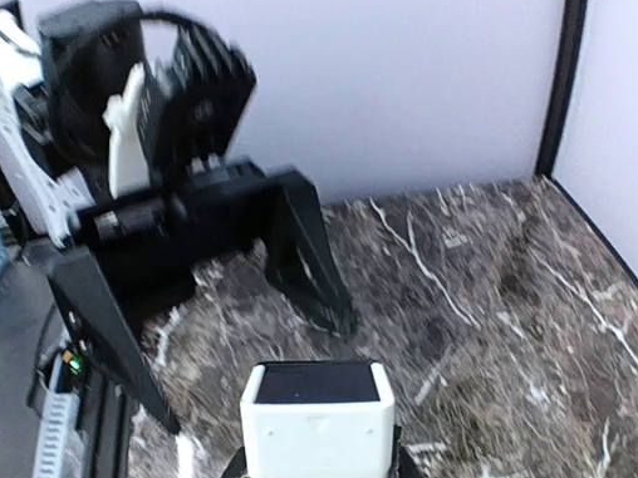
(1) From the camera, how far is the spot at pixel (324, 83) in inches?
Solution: 24.5 in
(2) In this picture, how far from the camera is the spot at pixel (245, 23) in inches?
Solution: 21.4 in
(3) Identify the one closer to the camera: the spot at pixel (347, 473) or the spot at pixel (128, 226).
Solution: The spot at pixel (347, 473)
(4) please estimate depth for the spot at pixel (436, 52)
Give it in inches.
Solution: 24.1 in
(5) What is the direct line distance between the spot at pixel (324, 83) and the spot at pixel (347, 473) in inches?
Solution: 24.2 in
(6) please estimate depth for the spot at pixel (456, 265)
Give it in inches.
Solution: 22.9 in
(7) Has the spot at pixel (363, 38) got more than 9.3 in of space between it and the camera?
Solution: Yep
